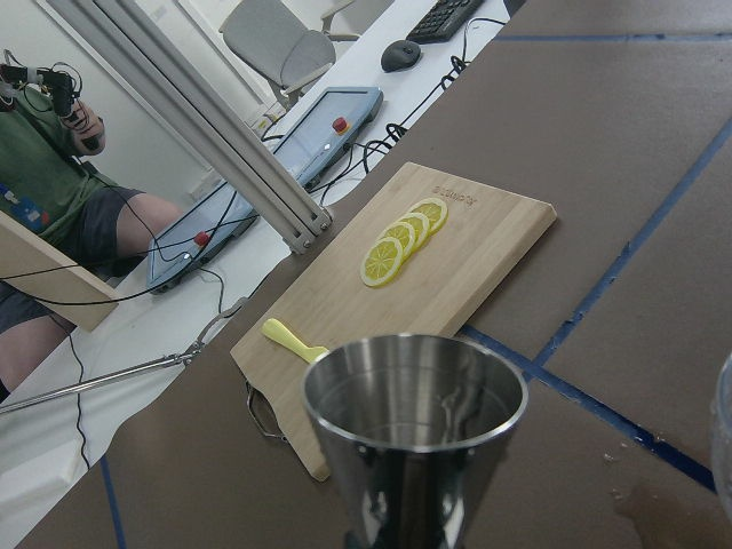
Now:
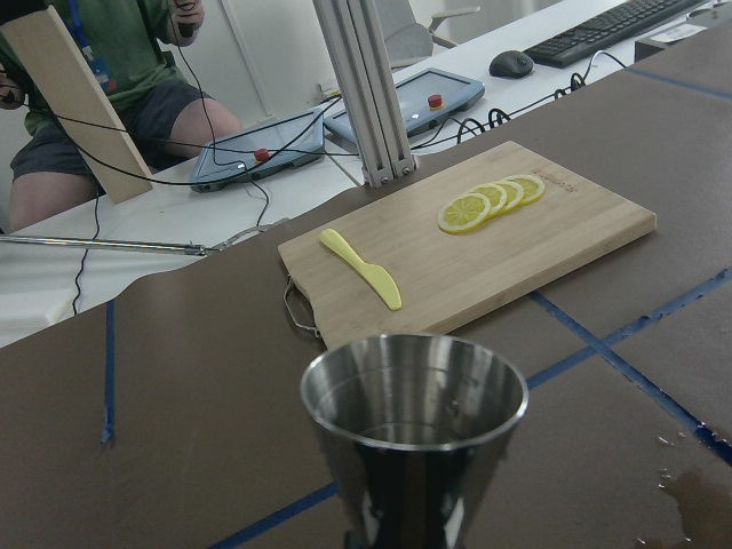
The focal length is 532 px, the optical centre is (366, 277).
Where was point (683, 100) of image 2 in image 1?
[554, 56]
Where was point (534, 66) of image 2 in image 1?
[422, 48]
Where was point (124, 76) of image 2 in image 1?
[53, 204]
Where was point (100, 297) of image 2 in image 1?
[101, 443]
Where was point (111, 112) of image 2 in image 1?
[52, 253]
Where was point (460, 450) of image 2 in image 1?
on the gripper
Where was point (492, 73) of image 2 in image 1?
[386, 70]
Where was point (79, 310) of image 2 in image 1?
[89, 459]
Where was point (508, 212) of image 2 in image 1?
[420, 247]
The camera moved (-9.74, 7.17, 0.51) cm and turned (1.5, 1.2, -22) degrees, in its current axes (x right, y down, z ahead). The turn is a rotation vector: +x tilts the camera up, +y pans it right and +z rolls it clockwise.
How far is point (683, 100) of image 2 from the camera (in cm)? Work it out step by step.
Same point in image 1: (554, 56)
Lens distortion: small
Corrected for the turn = (554, 56) rotated by (-1.5, -1.2, 22) degrees = (605, 156)
Disparity in x = 605 - 683 = -78 px
Pixels from centre = 605 - 366 = 239 px
Depth = (focal length * move right - pixels from centre * move ahead) / disparity = (532 * (-9.74) - 239 * 0.51) / (-78) = (-5181.68 - 121.89) / (-78) = -5303.57 / (-78) = 68.0 cm
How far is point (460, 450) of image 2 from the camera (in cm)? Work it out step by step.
Same point in image 1: it moves with the camera, so can't triangulate
Depth by eye ~ 15.3 cm
